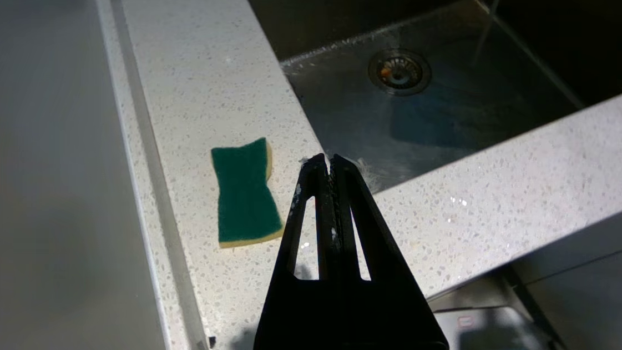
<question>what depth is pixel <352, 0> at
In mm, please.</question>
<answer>660 mm</answer>
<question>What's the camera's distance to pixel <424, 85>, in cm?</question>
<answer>68.9 cm</answer>
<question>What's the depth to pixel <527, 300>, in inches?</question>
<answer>40.1 in</answer>
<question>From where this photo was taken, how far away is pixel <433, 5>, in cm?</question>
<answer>74.6 cm</answer>
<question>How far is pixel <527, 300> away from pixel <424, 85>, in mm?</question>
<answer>734 mm</answer>
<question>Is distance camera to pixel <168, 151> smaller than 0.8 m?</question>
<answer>yes</answer>
